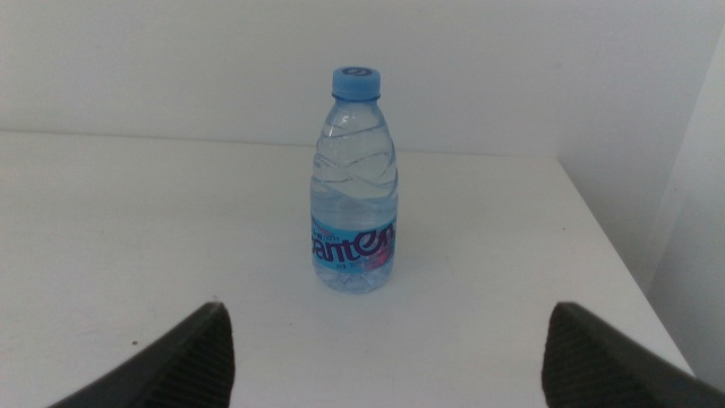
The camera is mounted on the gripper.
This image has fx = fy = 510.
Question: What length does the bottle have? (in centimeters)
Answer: 16.6 cm.

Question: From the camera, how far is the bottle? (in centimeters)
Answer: 34.5 cm.

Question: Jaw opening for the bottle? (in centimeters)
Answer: 6.0 cm.

